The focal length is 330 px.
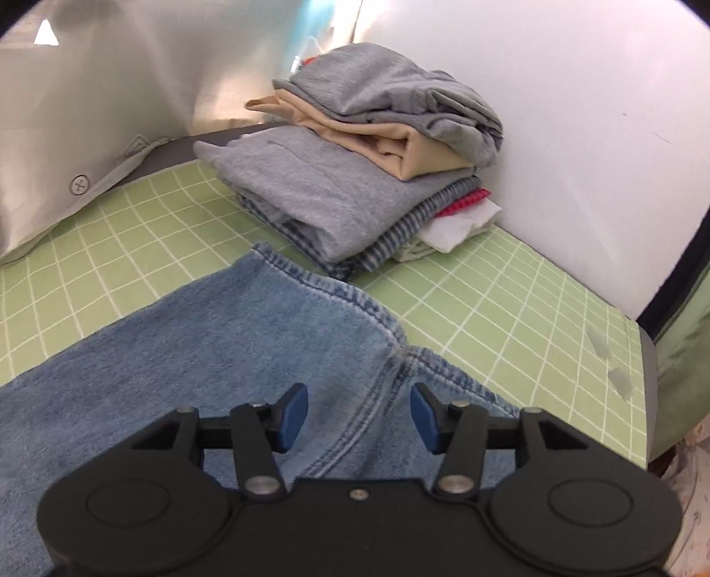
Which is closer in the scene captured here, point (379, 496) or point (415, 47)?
point (379, 496)

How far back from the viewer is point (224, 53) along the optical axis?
253 mm

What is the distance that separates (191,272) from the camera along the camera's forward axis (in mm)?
244

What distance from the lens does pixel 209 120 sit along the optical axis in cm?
32.9

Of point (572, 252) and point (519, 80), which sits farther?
point (572, 252)

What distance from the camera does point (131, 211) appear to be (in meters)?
0.296

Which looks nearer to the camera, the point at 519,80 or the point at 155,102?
the point at 155,102

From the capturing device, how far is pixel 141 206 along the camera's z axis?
303mm

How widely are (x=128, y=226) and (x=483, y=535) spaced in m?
0.388

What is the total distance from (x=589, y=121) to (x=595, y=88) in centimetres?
5.3

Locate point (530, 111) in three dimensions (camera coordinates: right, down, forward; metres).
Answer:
(0.229, -0.268, 0.349)

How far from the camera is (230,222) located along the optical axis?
0.288 meters

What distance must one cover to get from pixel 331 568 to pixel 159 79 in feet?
1.246

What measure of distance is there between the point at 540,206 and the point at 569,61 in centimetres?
22.2

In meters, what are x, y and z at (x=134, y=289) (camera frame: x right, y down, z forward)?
(-0.194, -0.016, 0.233)

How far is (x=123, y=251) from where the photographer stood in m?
0.262

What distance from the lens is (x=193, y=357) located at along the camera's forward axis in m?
0.199

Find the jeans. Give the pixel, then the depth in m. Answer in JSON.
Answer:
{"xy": [213, 337], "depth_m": 0.212}
